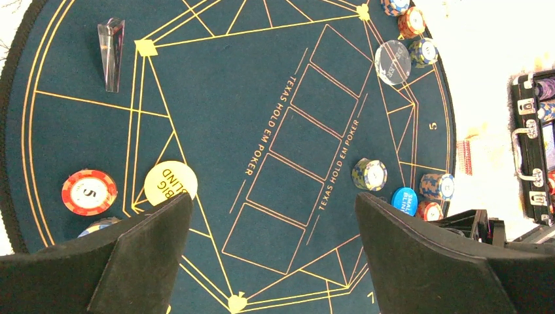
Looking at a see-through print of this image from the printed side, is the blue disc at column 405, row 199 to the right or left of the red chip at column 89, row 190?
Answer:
Right
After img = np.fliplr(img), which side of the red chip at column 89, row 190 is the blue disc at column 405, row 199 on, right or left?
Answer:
Left
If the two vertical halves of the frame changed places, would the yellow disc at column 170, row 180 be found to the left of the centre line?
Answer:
No
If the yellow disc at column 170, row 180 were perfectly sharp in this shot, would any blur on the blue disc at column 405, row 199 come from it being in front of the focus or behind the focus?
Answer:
Behind the focus
